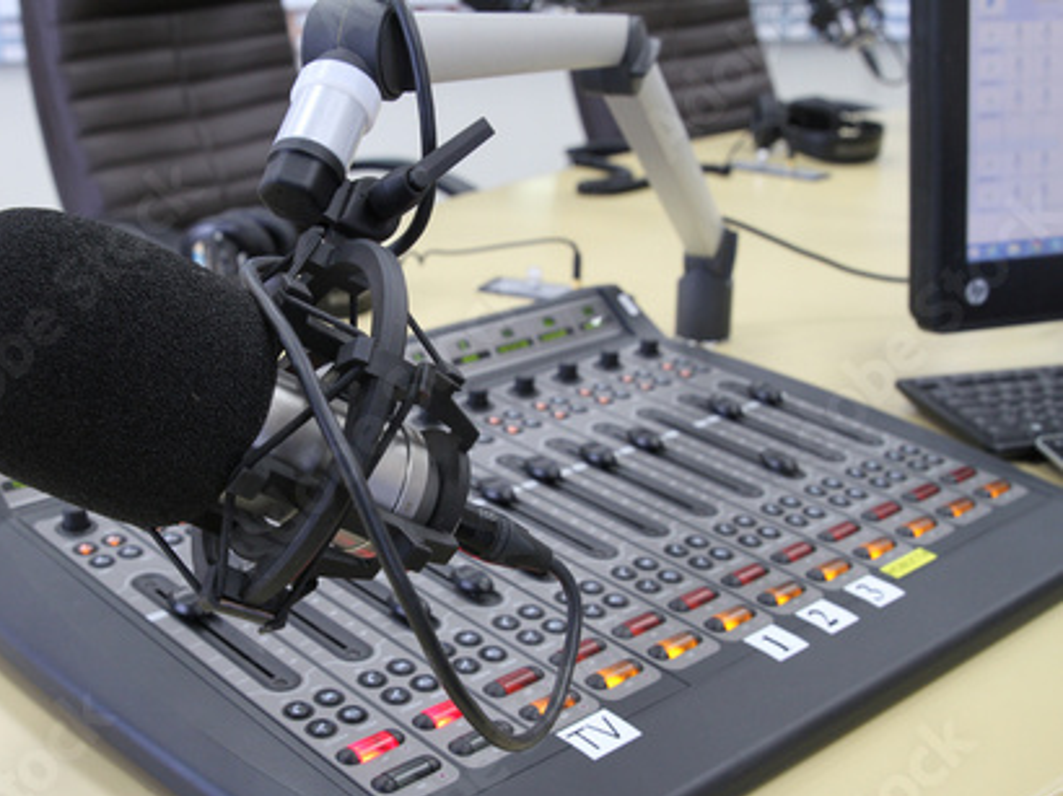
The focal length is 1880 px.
The length of the headphone at [817, 128] is what, in cm? Answer in a sentence.
The length of the headphone at [817, 128] is about 15.4 centimeters.

Would you say the cable on desk at [815, 255] or the microphone at [193, 423] is farther from the camera? Answer in a sentence.
Given the cable on desk at [815, 255] and the microphone at [193, 423], the farther one from the lens is the cable on desk.

